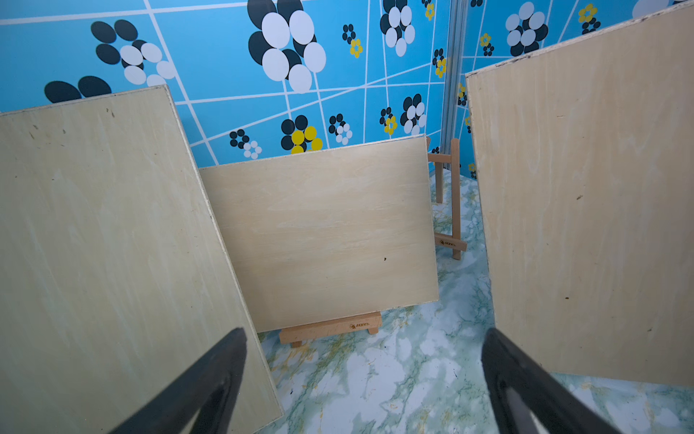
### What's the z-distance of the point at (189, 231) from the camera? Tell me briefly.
It's roughly 32.5 cm from the lens.

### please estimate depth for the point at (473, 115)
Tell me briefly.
The depth is 24.3 cm.

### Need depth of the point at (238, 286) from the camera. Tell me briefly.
I'd estimate 34.6 cm.

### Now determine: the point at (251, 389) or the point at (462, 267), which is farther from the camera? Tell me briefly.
The farther one is the point at (462, 267).

